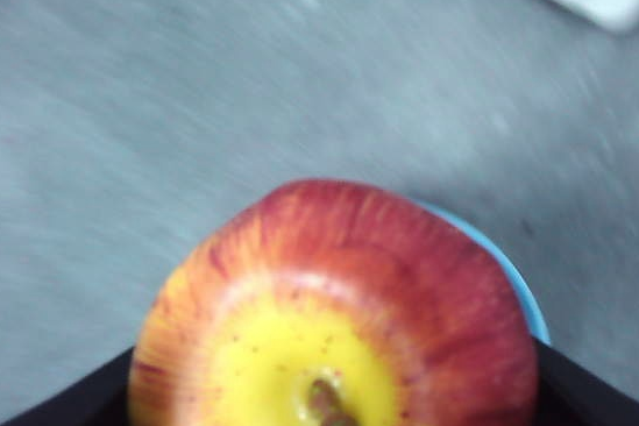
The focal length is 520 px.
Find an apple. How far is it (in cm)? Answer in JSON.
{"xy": [339, 341], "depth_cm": 7.5}
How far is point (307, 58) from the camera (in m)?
0.278
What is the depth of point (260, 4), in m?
0.287
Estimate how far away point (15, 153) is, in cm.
27.2
